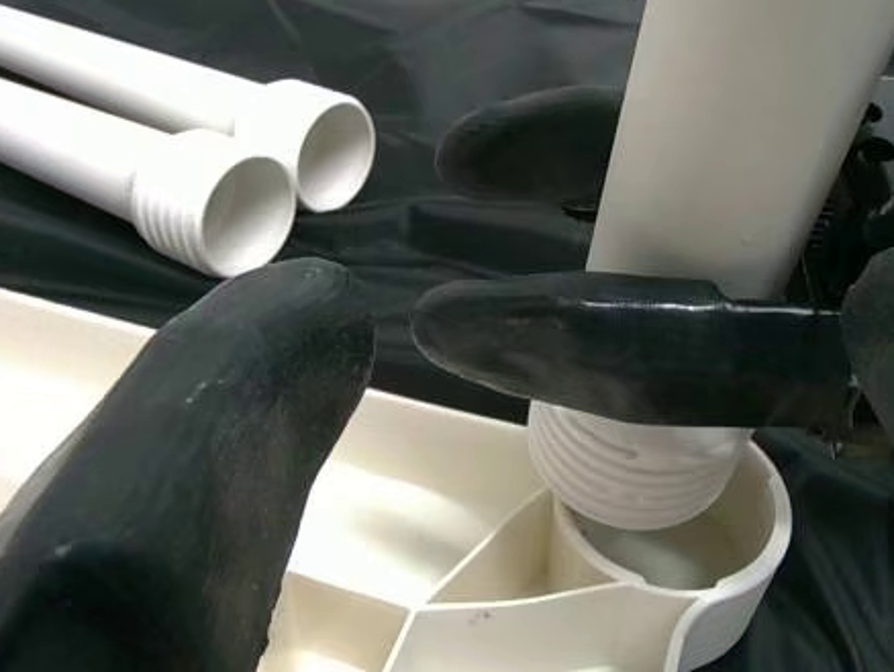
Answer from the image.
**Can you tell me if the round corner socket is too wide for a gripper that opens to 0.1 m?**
no

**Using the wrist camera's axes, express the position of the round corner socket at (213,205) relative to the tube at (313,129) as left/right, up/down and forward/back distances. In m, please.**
left by 0.022 m, down by 0.028 m and back by 0.036 m

